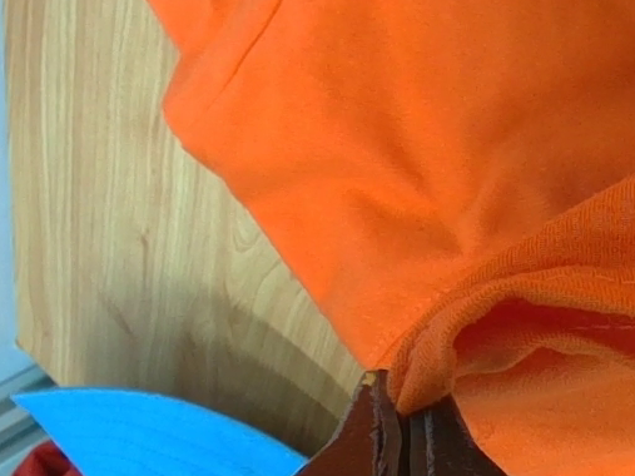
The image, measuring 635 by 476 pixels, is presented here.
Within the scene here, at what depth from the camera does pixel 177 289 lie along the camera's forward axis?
1.148 ft

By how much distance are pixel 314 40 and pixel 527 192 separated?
0.233 feet

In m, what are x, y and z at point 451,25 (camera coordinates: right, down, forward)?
(0.034, -0.053, 0.205)

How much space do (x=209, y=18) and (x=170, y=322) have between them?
151 millimetres

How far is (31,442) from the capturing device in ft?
1.629

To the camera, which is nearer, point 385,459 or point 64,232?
point 385,459

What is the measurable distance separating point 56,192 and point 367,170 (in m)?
0.196

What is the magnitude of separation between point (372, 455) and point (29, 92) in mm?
307

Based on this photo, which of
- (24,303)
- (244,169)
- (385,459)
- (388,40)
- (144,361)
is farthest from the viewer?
(24,303)

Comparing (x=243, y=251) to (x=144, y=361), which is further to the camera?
(x=144, y=361)

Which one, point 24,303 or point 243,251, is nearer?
point 243,251

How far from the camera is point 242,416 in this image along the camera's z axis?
0.354 meters

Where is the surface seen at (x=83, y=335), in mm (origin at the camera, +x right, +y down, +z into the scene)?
(-117, 50, 425)

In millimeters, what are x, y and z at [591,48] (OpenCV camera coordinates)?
(64, -44, 186)

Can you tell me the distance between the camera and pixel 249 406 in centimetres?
34.7

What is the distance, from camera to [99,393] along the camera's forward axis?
302 mm

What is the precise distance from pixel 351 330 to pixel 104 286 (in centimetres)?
17.1

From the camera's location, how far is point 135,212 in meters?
0.346

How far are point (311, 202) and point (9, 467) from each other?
1.060 feet

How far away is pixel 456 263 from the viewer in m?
0.229

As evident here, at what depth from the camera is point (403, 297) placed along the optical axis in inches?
9.55

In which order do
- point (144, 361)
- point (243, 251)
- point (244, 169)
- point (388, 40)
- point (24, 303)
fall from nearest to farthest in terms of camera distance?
point (388, 40) → point (244, 169) → point (243, 251) → point (144, 361) → point (24, 303)

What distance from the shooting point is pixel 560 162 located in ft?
0.648
